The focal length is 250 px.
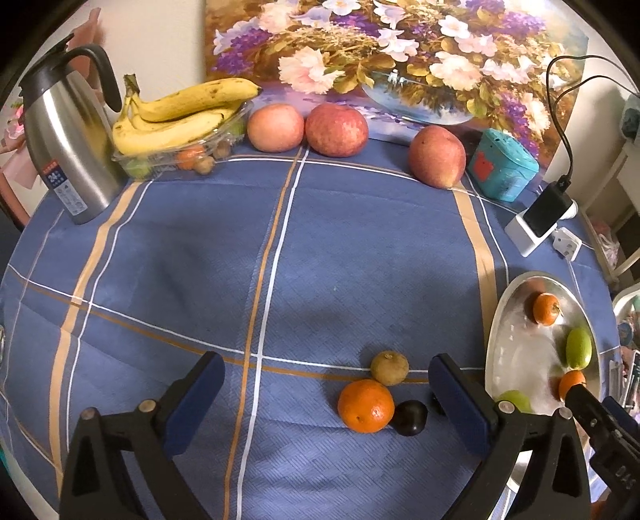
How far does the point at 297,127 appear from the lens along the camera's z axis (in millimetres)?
256

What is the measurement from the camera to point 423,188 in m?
0.27

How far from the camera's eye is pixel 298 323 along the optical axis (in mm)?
185

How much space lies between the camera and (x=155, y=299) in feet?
0.60

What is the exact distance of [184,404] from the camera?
67 millimetres

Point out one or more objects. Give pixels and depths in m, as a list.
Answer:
- dark plum-like fruit [408, 417]: 0.141 m
- small brown fruit [389, 367]: 0.154 m
- mandarin [365, 406]: 0.134 m
- blue checked tablecloth [340, 240]: 0.221 m

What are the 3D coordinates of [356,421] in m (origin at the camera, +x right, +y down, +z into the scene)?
(0.020, 0.087, 0.135)

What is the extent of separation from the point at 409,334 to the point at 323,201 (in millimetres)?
153

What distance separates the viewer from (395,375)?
152mm

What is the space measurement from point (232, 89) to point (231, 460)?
0.35 meters

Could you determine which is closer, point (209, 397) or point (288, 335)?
point (209, 397)

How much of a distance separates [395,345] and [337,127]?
23.8cm

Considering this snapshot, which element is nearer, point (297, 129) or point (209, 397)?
point (209, 397)

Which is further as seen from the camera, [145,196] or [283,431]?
[145,196]

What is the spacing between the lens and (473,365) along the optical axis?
174mm

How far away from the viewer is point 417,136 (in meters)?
0.24

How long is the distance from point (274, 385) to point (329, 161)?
0.25m

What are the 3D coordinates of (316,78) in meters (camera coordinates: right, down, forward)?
(-0.010, -0.273, 0.247)
